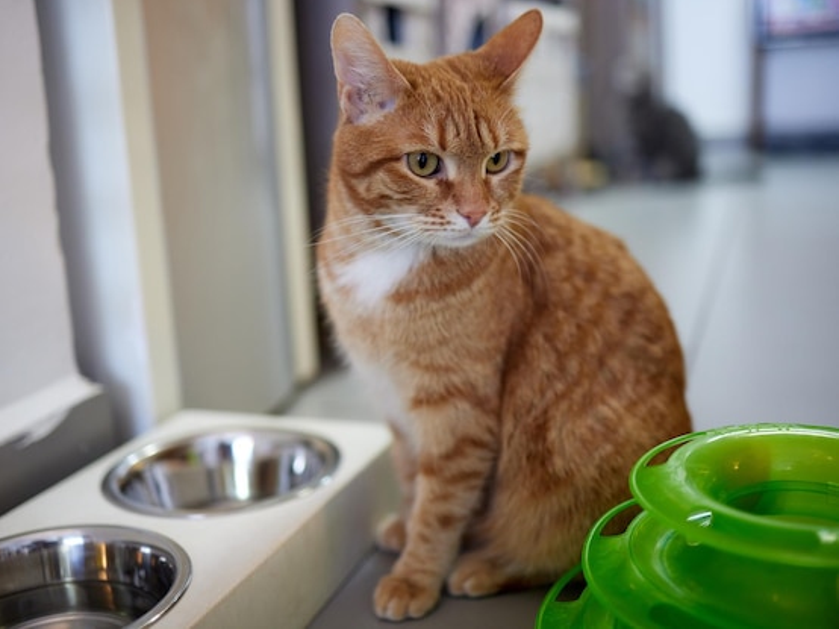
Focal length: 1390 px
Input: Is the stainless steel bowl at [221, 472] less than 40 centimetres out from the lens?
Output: no
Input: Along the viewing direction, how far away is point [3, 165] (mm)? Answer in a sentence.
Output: From the lens, point [3, 165] is about 731 millimetres away.
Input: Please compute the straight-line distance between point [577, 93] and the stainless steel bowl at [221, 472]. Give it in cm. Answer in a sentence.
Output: The actual distance between point [577, 93] and the stainless steel bowl at [221, 472] is close to 37.7 centimetres.
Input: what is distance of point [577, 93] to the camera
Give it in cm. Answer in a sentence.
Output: The camera is separated from point [577, 93] by 97.1 centimetres.
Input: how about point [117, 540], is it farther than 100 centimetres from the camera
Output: no
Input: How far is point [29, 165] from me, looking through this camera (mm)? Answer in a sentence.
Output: The depth of point [29, 165] is 751 millimetres.
